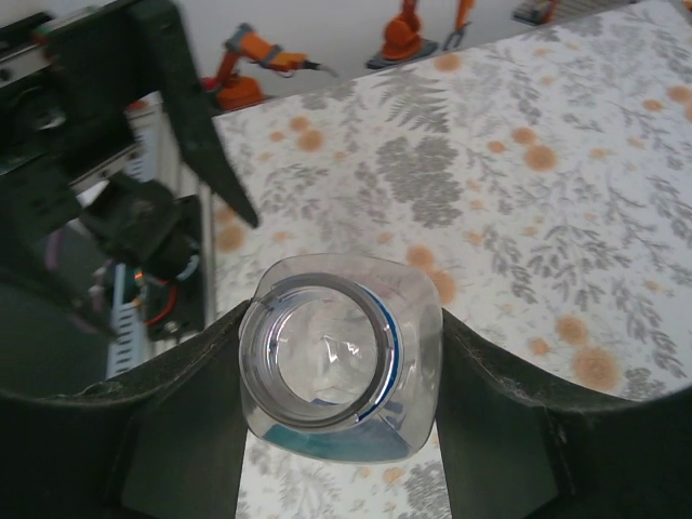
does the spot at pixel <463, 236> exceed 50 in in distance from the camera nope
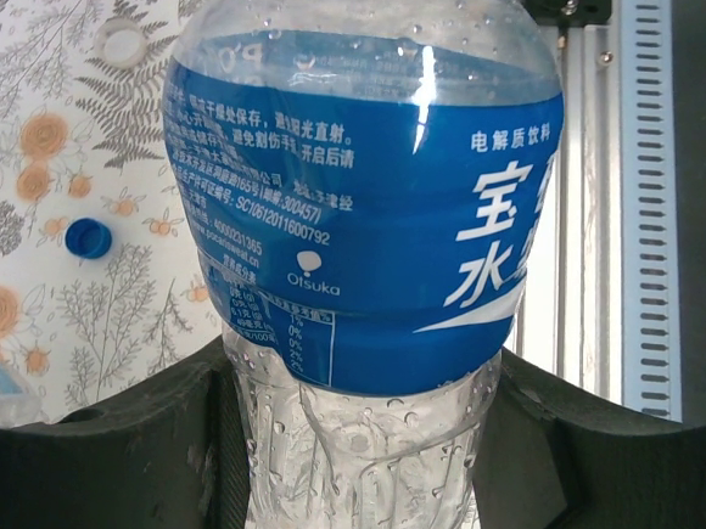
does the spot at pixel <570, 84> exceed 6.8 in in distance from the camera yep
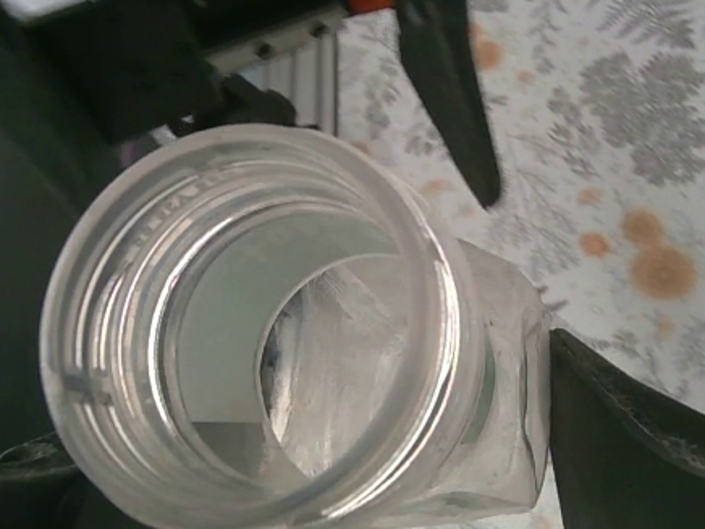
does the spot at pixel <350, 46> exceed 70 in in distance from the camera nope
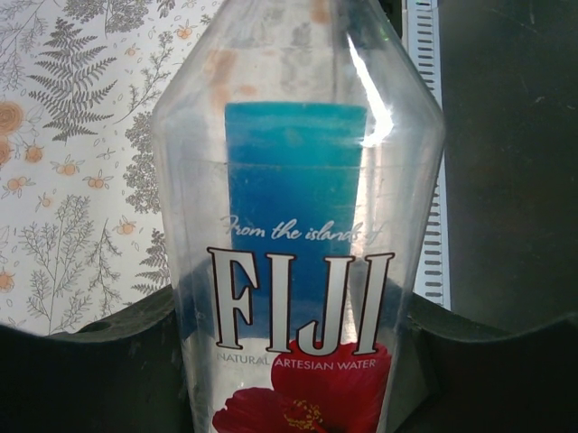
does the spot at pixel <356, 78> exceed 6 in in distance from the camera nope
